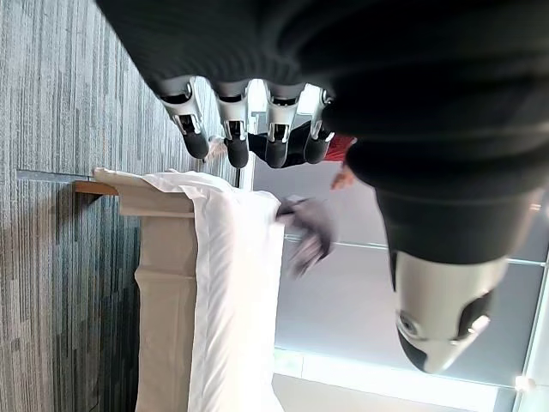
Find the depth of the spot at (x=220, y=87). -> The spot at (x=220, y=87) sits about 11.3 centimetres away.
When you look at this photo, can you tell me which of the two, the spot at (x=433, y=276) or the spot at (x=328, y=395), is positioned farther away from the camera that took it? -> The spot at (x=328, y=395) is more distant.
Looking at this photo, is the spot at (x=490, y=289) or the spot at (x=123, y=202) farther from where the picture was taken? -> I think the spot at (x=123, y=202).
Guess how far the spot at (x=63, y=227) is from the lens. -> I'd say 86.9 centimetres.
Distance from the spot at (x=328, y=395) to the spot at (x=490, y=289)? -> 273.5 centimetres
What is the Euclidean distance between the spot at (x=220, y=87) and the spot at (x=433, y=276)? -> Around 11.0 centimetres, point to point.
